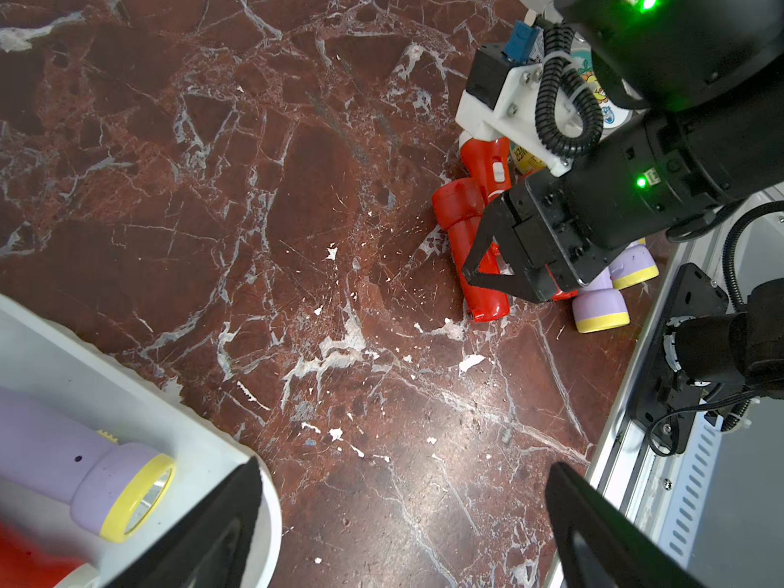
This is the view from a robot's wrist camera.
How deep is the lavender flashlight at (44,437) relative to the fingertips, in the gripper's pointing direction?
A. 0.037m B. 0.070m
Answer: B
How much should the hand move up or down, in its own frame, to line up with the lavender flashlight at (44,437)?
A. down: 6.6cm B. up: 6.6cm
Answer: A
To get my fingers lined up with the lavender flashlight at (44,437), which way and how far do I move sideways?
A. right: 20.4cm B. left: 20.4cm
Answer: B
